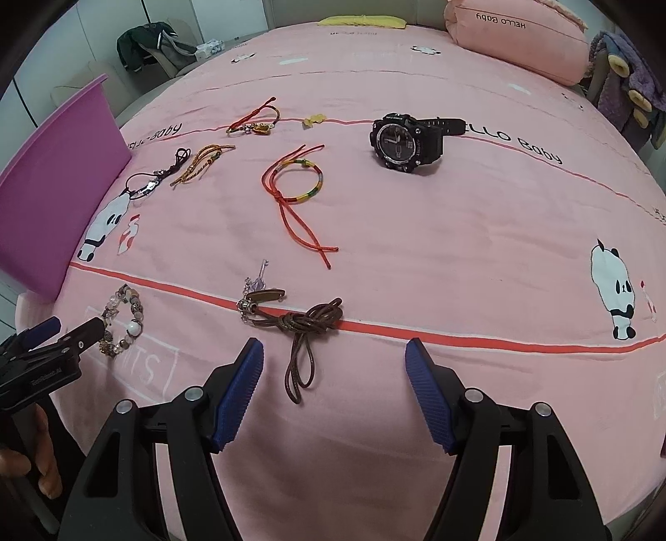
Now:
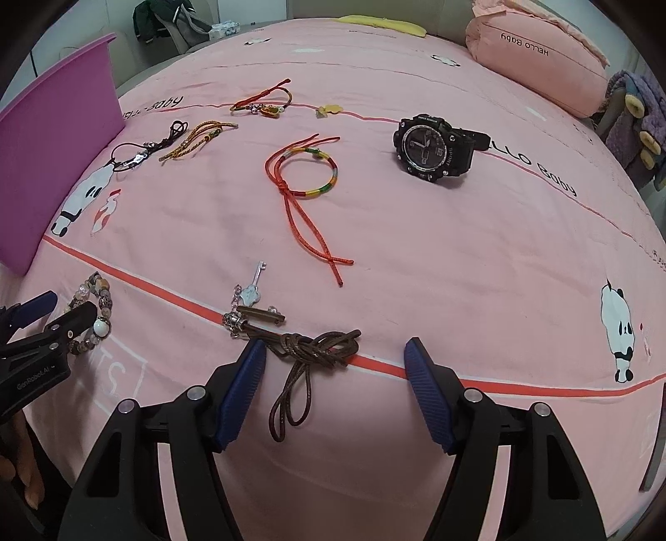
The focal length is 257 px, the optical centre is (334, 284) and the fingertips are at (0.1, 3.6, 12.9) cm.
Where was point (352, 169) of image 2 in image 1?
[337, 172]
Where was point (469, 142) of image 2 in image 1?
[435, 131]
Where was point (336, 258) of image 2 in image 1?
[324, 247]
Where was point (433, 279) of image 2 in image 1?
[409, 255]
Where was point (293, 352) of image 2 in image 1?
[291, 326]
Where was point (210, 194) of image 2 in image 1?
[218, 209]
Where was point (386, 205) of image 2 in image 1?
[366, 198]
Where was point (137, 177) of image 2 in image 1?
[153, 202]
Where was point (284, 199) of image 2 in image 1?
[279, 205]
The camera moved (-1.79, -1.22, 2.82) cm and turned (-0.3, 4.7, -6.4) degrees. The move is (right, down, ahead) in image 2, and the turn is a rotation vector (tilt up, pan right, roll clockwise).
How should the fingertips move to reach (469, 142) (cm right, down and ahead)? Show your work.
Match in image 1: (435, 131)
Lens distortion: too large to triangulate
Depth by eye ≈ 15.4 cm
Right of the camera ≈ 10.3 cm
Down from the camera ≈ -10.9 cm
Offset = (right, down, depth) - fingertips = (10.3, -10.9, 15.4) - (0.1, 3.6, 12.9) = (10.2, -14.5, 2.5) cm
Between the fingers? no
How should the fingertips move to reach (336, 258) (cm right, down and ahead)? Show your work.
Match in image 1: (324, 247)
Lens distortion: small
Corrected for the turn = (324, 247) rotated by (0.3, -4.7, 6.4) degrees = (307, 243)
Disparity in x = 307 - 336 = -29 px
Pixels from centre = 307 - 334 = -27 px
Depth = (focal length · move right - pixels from centre · move ahead) / disparity = (257 · (-1.79) - (-27) · 2.82) / (-29) = (-460.03 - (-76.14)) / (-29) = -383.89 / (-29) = 13.2 cm
Right of the camera = (x - centre x) · depth / focal length = (336 - 334) · 13.2 / 257 = 0.1 cm
Down from the camera = (y - centre y) · depth / focal length = (258 - 284) · 13.2 / 257 = -1.3 cm
Offset = (right, down, depth) - fingertips = (0.1, -1.3, 13.2) - (0.1, 3.6, 12.9) = (0.0, -4.9, 0.3) cm
Between the fingers? no
